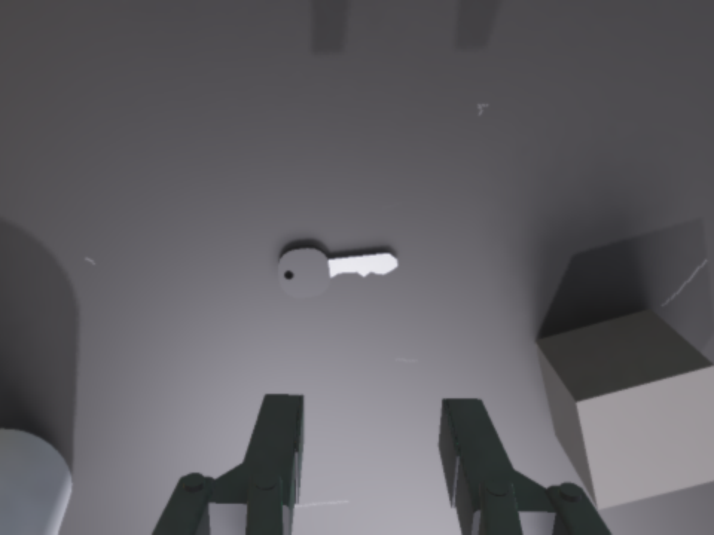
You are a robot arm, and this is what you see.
In this image, the depth of the spot at x=388, y=348 is roughly 30 cm.
In camera coordinates, the key at x=323, y=268 has a depth of 28 cm.
The spot at x=30, y=404 and the block at x=634, y=407 sit about 25 cm from each other.
Measured from the camera, the spot at x=574, y=355 is 28 cm away.
The estimated depth of the block at x=634, y=407 from the camera is 26 cm.
From the viewpoint of this photo, the spot at x=228, y=179 is 27 cm away.
The z-distance from the camera to the spot at x=615, y=314 is 30 cm.
